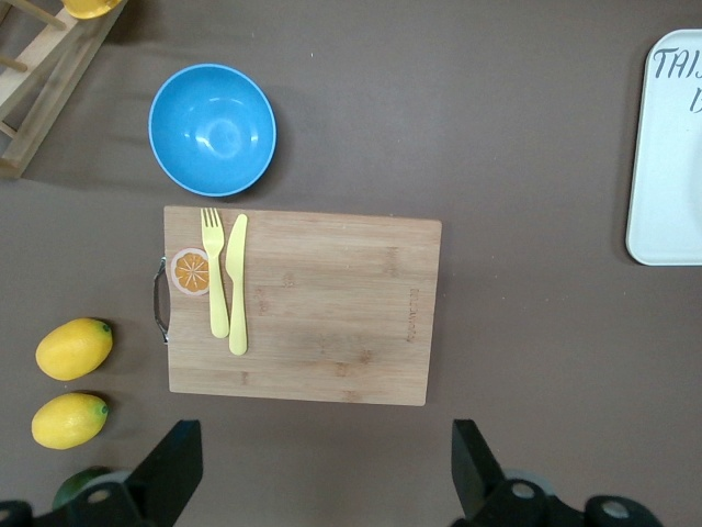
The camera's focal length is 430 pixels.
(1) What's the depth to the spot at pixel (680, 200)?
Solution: It's 50.2 centimetres away.
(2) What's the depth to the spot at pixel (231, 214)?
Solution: It's 49.7 centimetres away.
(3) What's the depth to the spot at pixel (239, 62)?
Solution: It's 47.9 centimetres away.
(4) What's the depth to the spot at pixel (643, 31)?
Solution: It's 47.2 centimetres away.
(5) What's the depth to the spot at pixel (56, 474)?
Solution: It's 56.8 centimetres away.
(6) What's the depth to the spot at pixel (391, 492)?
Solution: It's 57.3 centimetres away.
